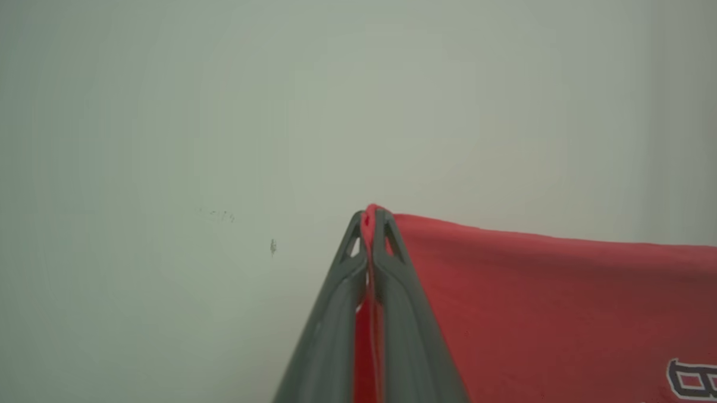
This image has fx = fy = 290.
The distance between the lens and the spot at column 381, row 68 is thirty-four centimetres.
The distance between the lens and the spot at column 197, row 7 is twenty-nine centimetres.
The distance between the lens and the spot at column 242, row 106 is twenty-three centimetres.
